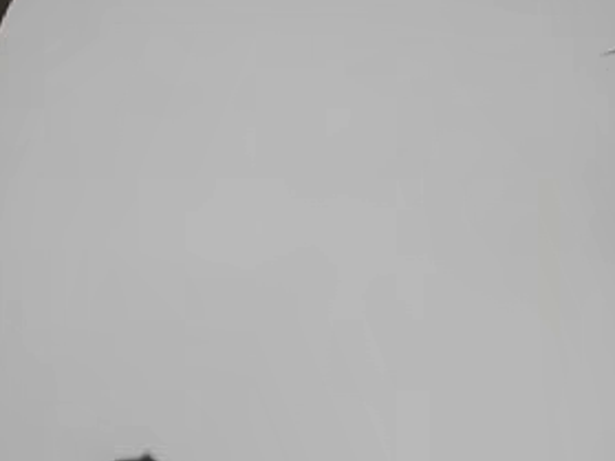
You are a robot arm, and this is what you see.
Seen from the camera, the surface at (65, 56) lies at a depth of 57.9 centimetres.
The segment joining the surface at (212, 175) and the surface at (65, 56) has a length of 13.1 centimetres.
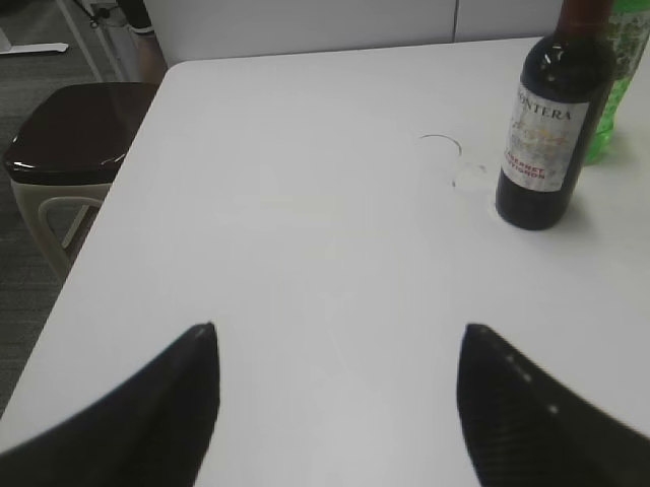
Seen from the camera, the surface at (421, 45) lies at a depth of 66.9 centimetres.
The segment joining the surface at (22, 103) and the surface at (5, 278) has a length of 96.3 centimetres.
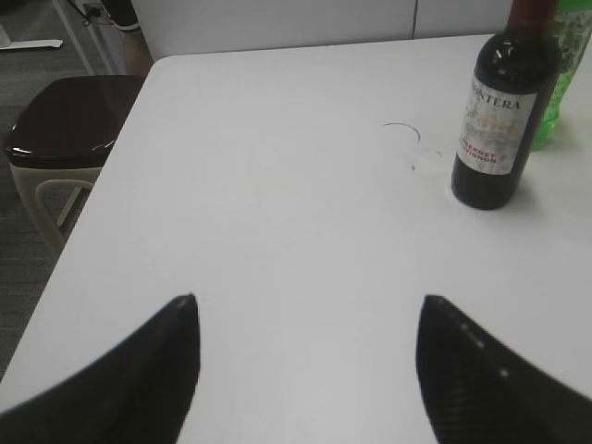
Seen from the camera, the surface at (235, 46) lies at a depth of 67.4 centimetres.
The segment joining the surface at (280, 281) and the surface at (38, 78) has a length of 219.6 centimetres.
